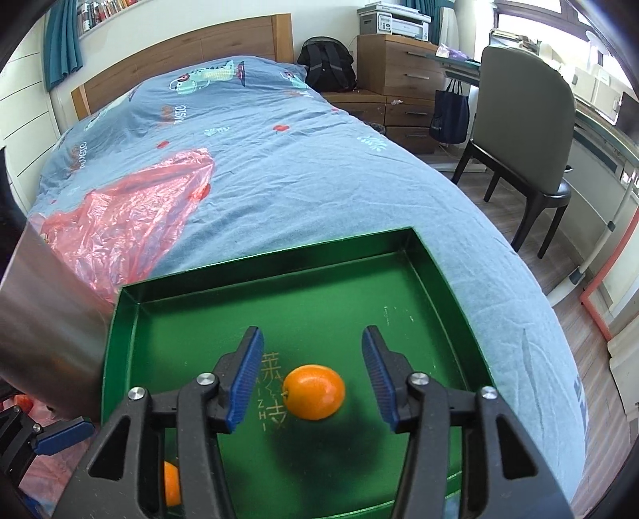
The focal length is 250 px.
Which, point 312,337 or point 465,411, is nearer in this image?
point 465,411

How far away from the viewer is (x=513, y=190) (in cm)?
124.8

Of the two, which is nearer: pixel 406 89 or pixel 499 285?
pixel 499 285

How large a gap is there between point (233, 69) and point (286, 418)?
1298 mm

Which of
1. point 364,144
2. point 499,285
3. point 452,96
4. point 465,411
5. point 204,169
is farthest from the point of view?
point 452,96

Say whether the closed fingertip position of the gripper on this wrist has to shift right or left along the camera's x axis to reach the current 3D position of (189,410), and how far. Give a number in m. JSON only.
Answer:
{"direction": "left", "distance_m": 0.039}

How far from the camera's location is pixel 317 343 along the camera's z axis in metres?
0.186

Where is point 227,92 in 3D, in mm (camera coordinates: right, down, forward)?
(-373, -777, 838)

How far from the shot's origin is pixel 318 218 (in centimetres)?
28.0

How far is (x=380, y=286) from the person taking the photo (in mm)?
214

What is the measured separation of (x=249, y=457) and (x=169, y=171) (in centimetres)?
48.7

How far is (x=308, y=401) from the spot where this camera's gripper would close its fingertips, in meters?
0.044

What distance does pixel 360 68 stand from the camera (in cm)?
122.9

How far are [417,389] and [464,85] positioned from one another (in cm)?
170.7

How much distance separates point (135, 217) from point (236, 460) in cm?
35.8

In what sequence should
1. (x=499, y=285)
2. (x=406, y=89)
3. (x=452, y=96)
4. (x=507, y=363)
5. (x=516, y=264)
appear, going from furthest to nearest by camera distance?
(x=406, y=89)
(x=452, y=96)
(x=516, y=264)
(x=499, y=285)
(x=507, y=363)

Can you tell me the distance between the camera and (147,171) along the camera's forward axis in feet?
1.327

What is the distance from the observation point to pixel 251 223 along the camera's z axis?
28.1 centimetres

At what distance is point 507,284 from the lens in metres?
0.195

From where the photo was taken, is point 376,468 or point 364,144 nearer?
point 376,468

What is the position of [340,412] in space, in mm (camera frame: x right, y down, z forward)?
(20, 102, 151)

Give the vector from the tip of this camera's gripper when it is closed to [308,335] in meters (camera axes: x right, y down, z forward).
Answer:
(-0.004, 0.017, 0.062)

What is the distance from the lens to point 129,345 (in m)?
0.184

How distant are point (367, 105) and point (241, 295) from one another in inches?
57.07

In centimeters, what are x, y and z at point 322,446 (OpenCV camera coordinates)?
(0.7, 12.3, 13.6)

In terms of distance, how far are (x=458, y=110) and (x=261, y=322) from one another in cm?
155.1

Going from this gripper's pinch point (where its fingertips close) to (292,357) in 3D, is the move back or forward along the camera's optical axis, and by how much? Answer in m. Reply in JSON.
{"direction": "forward", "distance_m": 0.051}
